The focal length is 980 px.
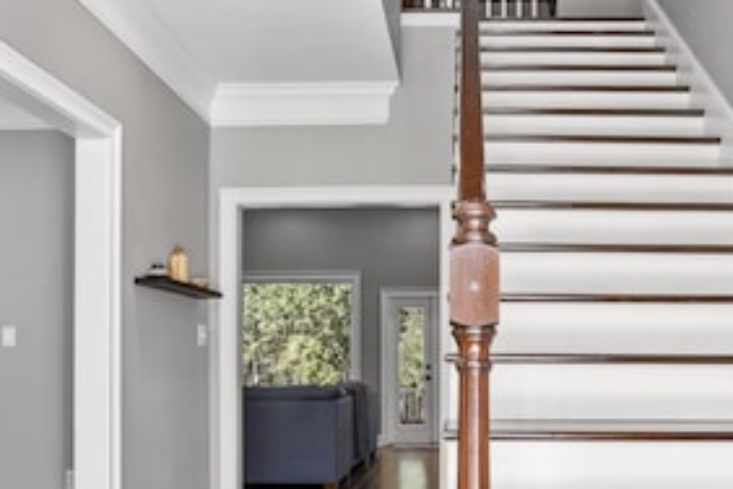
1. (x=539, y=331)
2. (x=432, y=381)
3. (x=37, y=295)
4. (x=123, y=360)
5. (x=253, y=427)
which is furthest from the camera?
(x=432, y=381)

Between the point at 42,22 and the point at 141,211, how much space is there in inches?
43.2

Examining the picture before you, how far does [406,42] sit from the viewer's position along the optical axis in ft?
17.5

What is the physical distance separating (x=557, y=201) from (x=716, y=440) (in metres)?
1.31

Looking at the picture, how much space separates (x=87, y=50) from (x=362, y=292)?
26.3ft

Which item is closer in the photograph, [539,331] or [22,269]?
[539,331]

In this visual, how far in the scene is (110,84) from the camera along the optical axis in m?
4.02

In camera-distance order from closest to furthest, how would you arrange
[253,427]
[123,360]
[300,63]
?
[123,360]
[300,63]
[253,427]

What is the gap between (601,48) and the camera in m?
5.16

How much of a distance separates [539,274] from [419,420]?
344 inches

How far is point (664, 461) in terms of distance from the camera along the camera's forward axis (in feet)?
7.12

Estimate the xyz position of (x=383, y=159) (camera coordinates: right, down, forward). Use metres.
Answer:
(0.10, -0.43, 5.29)

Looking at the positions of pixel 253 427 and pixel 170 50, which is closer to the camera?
pixel 170 50

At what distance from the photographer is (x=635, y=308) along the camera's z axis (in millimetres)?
2742

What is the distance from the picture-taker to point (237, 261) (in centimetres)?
542

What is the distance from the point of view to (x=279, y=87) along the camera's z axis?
5.26 metres

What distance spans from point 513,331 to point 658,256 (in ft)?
1.80

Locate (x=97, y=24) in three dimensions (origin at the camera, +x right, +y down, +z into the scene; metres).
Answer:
(-0.98, -0.80, 3.90)

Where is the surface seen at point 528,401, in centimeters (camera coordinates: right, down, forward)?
(43, 41, 252)

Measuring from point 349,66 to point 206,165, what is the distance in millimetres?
965

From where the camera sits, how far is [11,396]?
5.72 meters

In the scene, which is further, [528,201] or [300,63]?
[300,63]

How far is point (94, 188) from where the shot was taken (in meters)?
4.05
